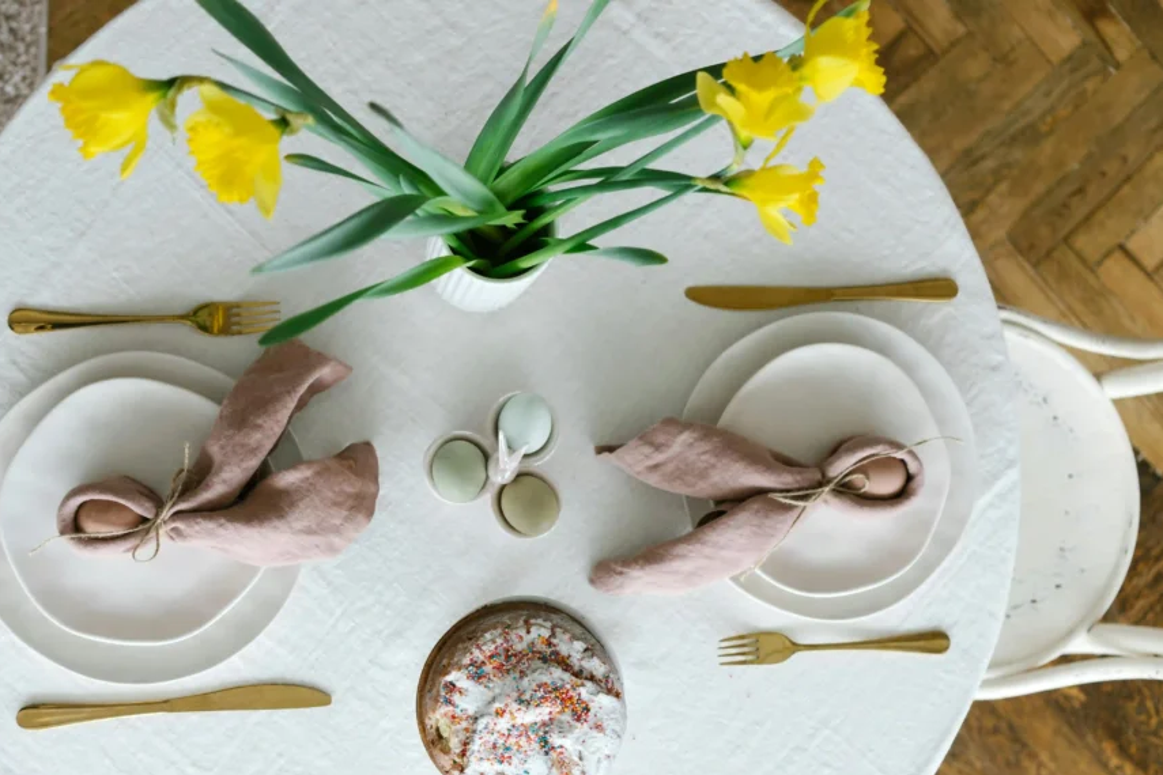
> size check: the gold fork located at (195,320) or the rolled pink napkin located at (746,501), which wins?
Probably the rolled pink napkin.
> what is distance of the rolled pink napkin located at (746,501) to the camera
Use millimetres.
Around 1000 mm.
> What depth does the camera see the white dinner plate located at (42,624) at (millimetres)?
I'd say 997 mm.
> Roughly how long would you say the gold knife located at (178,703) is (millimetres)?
I make the gold knife located at (178,703) about 230 mm.
